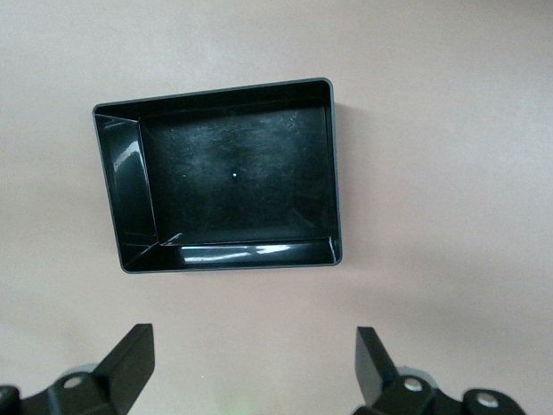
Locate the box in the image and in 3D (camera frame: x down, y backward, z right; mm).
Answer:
(234, 182), at (-41, -562, -68)

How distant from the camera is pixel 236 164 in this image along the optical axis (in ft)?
1.827

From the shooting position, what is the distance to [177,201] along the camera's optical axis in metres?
0.581

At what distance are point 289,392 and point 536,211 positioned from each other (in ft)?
1.662

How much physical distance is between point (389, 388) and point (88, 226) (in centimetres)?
63.2

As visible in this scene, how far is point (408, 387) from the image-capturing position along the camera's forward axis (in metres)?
0.101

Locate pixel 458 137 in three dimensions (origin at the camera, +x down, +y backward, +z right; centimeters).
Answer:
(-10.4, -50.5, 27.0)

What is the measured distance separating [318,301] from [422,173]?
26.7cm

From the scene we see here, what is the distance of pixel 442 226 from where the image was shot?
1.745 feet

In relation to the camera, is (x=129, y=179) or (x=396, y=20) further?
(x=129, y=179)

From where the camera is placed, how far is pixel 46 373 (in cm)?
68.7

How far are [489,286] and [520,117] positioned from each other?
0.261 meters

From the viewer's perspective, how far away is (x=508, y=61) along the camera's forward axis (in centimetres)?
47.8

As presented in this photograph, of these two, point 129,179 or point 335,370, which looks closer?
point 129,179

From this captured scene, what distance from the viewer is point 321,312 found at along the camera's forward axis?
0.585 metres

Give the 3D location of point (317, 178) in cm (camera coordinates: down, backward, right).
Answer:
(-4.5, -54.1, 6.4)

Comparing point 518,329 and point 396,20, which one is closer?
point 396,20

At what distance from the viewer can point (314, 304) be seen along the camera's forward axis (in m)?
0.584
